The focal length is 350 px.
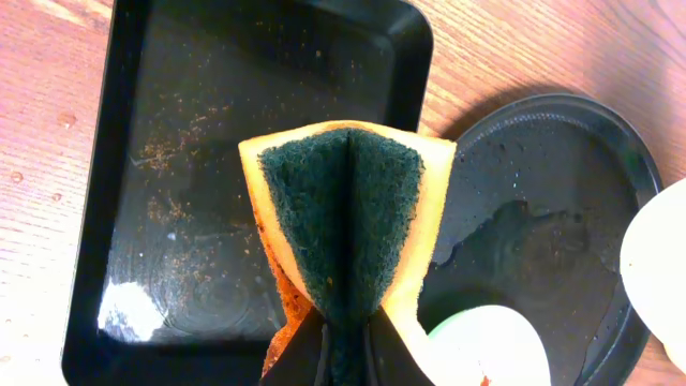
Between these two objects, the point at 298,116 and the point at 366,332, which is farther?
the point at 298,116

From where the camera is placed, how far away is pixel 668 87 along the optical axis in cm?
39.3

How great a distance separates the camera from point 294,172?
8.0 centimetres

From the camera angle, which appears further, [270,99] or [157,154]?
[270,99]

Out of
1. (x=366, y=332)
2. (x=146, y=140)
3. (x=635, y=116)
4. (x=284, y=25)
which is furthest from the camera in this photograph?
(x=635, y=116)

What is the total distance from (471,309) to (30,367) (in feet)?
1.060

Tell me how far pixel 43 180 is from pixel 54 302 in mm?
75

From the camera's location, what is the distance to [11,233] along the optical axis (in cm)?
20.1

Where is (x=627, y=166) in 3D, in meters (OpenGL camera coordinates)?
(0.307, 0.029, -0.376)

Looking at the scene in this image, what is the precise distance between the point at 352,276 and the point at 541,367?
0.368 metres

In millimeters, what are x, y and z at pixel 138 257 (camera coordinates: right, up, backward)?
(-134, -41, -223)

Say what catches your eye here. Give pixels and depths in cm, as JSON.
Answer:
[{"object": "folded sponge", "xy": [343, 214], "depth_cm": 8.5}, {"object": "small tray", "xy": [182, 214], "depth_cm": 23.0}]

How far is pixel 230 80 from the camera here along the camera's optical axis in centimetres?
23.2

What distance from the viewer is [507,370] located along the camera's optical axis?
33.6 cm

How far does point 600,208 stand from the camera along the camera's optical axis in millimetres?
374

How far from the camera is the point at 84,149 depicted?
0.685ft

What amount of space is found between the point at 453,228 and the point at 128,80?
26.7 centimetres

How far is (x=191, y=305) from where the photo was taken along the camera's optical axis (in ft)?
0.780
